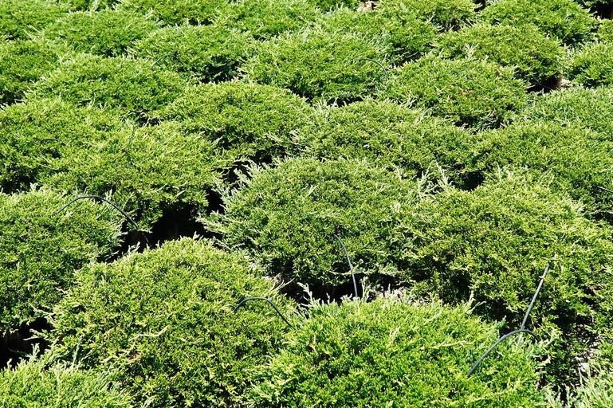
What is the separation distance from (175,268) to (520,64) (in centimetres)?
493

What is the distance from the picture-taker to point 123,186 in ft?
16.5

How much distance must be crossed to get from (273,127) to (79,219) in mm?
2133

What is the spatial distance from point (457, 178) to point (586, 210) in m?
1.16

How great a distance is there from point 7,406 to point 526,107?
5499mm

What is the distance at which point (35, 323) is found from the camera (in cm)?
437

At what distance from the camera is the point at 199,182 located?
5276 millimetres

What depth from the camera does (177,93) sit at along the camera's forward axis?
6.63m

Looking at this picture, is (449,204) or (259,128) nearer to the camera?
(449,204)

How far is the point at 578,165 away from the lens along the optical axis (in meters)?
4.92

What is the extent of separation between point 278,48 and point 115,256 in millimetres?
3382

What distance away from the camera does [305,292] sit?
4.56 m

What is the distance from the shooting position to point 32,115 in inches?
231

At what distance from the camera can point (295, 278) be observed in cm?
442

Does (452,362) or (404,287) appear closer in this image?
(452,362)

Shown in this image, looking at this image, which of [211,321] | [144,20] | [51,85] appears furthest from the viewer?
[144,20]

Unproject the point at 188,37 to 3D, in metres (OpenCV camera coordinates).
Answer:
(-1.51, -2.15, 7.49)

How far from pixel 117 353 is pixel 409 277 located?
2.08 meters

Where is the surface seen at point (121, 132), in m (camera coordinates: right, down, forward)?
(-1.75, -0.68, 5.57)

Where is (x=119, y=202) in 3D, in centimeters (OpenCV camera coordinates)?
(-158, -1, 497)

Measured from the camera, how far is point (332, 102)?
21.9 feet

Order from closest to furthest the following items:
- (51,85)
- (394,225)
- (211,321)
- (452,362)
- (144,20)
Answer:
(452,362) < (211,321) < (394,225) < (51,85) < (144,20)

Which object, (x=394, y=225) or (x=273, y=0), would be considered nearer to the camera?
(x=394, y=225)
